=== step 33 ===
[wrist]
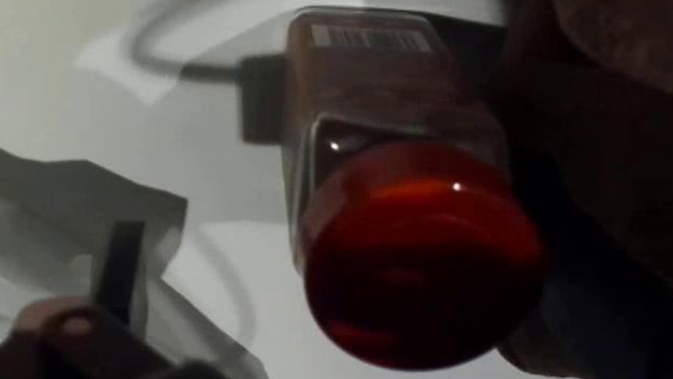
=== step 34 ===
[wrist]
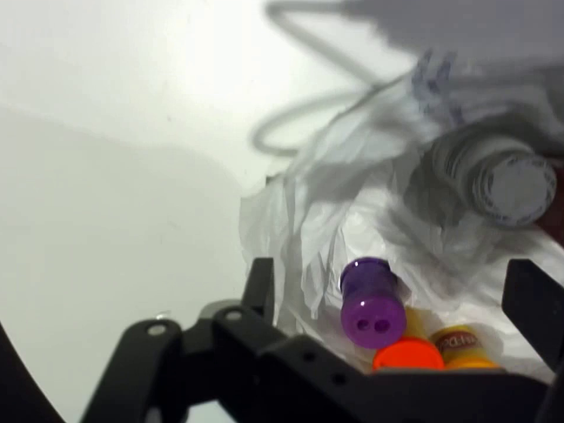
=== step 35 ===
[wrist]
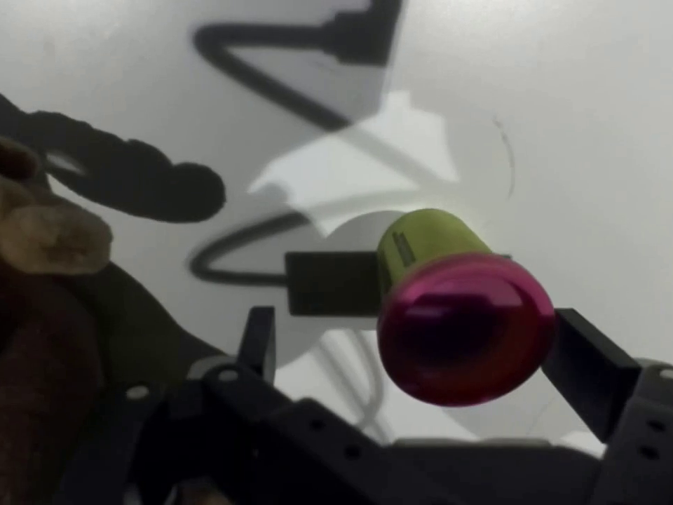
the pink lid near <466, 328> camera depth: 15.1 centimeters
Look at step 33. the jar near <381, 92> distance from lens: 17.8 centimeters
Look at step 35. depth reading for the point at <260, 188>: 18.5 centimeters
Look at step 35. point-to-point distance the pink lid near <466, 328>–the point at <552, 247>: 7.5 centimeters
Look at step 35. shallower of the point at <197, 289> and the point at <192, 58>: The point at <192, 58>
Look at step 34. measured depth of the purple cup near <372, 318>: 29.1 centimeters
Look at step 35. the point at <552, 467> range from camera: 9.2 centimeters
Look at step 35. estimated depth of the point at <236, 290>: 20.5 centimeters
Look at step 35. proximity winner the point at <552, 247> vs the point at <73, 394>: The point at <73, 394>
